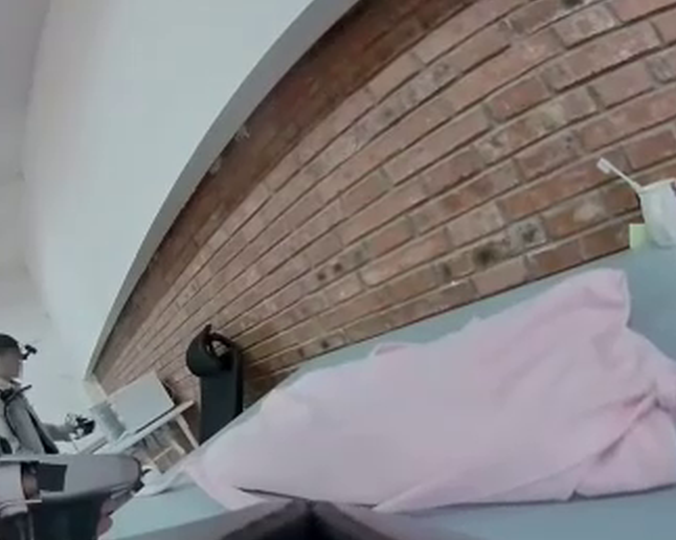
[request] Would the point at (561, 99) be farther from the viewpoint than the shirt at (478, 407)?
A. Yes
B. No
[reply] A.
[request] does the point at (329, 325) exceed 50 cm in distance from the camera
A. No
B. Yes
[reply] B.
